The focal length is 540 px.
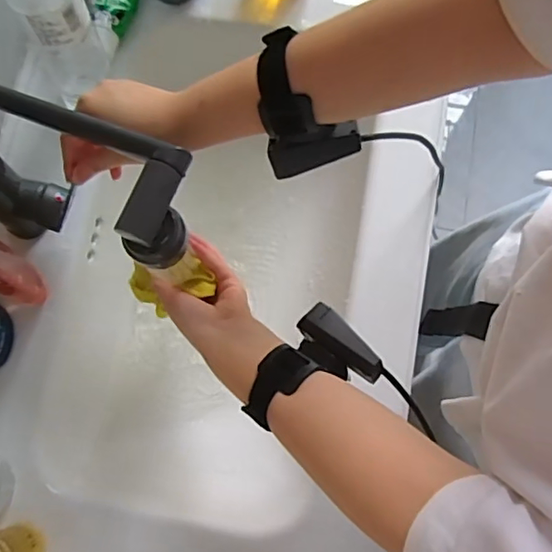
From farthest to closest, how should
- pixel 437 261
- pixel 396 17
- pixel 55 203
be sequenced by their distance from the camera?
pixel 437 261 > pixel 55 203 > pixel 396 17

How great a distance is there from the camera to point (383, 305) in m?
0.56

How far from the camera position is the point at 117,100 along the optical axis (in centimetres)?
41.5

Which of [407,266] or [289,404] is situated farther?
[407,266]

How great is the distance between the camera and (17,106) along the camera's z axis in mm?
416

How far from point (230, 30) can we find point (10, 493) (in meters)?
0.55

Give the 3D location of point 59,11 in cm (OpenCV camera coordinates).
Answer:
(-18.4, -22.3, 46.7)

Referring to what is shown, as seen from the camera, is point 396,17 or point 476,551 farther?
point 396,17

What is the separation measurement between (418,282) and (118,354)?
35.3 cm

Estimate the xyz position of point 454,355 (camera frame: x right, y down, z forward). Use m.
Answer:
(0.169, 0.077, 0.521)

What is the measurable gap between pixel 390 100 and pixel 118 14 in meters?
0.40

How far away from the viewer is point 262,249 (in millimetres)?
693

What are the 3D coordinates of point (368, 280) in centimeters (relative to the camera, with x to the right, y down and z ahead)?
(9.5, 0.6, 56.3)

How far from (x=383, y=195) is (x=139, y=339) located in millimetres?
330

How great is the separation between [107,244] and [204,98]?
270 mm

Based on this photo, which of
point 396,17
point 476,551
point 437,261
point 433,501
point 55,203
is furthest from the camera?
point 437,261

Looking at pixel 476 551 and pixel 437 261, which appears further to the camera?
pixel 437 261

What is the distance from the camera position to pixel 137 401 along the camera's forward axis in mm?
617

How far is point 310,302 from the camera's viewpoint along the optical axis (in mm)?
643

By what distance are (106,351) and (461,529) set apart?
1.535 ft

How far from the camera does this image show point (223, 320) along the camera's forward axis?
446 millimetres

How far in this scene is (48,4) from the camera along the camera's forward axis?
1.512 ft

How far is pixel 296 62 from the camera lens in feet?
1.19
